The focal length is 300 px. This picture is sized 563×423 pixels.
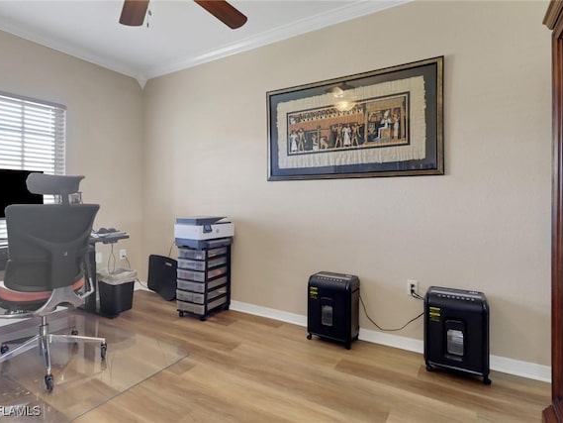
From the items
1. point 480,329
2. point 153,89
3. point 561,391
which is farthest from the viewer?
point 153,89

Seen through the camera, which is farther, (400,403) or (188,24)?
(188,24)

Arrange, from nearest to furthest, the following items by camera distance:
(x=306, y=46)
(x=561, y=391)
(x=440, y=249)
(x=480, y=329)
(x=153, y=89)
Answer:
(x=561, y=391)
(x=480, y=329)
(x=440, y=249)
(x=306, y=46)
(x=153, y=89)

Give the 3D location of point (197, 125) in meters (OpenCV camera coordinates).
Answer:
(-0.92, -0.95, 3.33)

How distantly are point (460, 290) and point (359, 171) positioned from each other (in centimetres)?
111

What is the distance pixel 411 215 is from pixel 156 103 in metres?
3.17

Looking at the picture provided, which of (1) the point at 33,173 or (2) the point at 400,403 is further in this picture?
(1) the point at 33,173

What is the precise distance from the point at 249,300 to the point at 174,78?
264 centimetres

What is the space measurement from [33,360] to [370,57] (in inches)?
130

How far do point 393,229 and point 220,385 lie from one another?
160cm

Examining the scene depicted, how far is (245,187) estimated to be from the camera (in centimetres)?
300

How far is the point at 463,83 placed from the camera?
2.03m

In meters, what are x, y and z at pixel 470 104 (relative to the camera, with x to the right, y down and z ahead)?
(1.29, -0.73, 2.01)

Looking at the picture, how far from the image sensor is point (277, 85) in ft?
9.18

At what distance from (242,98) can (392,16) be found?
1.48 m

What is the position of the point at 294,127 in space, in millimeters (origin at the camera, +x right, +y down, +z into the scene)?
(119, -757, 2699)

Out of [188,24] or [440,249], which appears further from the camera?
[188,24]

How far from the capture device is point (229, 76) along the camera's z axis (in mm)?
3097

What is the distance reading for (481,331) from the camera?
1.76 meters

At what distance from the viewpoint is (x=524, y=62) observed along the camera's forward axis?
1852 millimetres

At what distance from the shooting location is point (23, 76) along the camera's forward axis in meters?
2.83

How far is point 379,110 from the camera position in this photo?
2309mm

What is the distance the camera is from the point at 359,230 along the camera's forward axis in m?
2.42
